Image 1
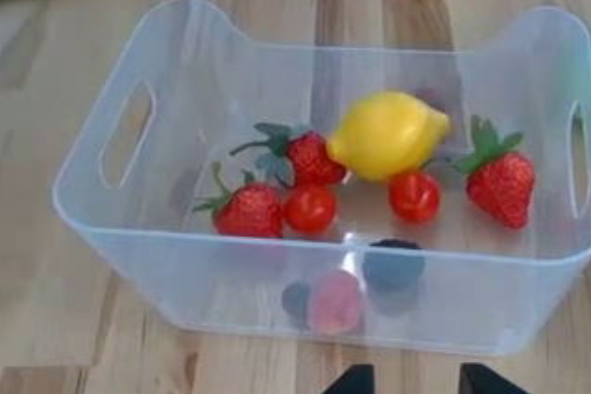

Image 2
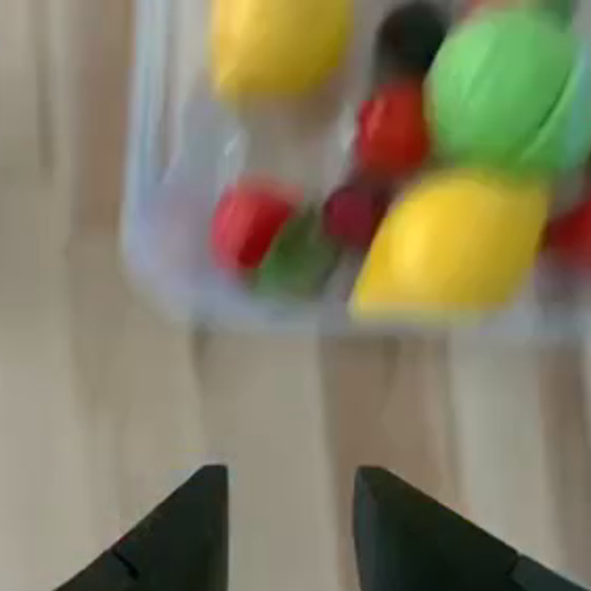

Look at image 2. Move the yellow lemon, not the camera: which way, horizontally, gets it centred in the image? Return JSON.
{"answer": "left"}
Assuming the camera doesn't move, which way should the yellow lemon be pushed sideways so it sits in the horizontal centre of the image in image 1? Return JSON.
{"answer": "left"}
